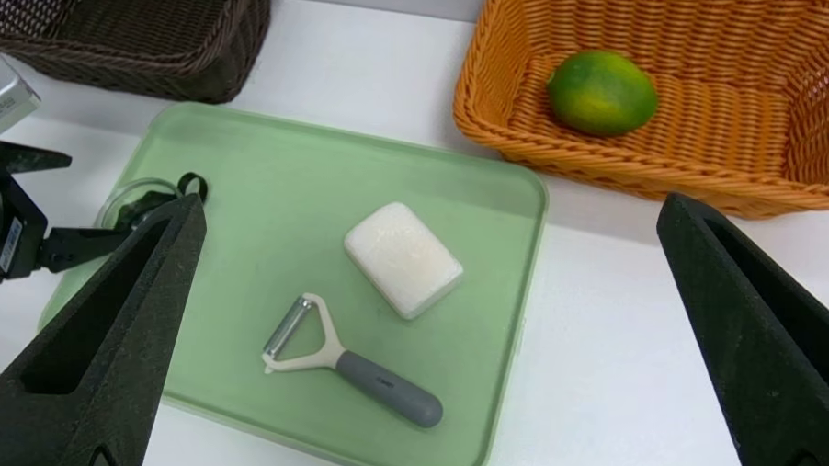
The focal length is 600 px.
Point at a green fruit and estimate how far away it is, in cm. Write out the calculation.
Location: (604, 97)
Edges: (549, 93), (655, 93)
Size in the image = 655 − 549 = 106 px
Physical size ≈ 8.0 cm
Depth = focal length × physical size ÷ size in the image = 600 × 8.0 ÷ 106 = 45.3 cm
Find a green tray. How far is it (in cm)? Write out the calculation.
Location: (301, 177)
Edges: (281, 442), (345, 132)
Size in the image = √((345 − 281)² + (442 − 132)²) = 317 px
Physical size ≈ 27.5 cm
Depth = focal length × physical size ÷ size in the image = 600 × 27.5 ÷ 317 = 52.1 cm
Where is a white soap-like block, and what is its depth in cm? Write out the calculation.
Location: (395, 249)
Edges: (367, 216), (438, 299)
Size in the image = √((438 − 367)² + (299 − 216)²) = 109 px
Physical size ≈ 8.9 cm
Depth = focal length × physical size ÷ size in the image = 600 × 8.9 ÷ 109 = 49.0 cm
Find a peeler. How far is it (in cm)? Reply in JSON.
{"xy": [391, 389], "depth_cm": 42.4}
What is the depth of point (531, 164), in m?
0.50
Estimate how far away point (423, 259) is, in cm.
46.1
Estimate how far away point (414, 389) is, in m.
0.42
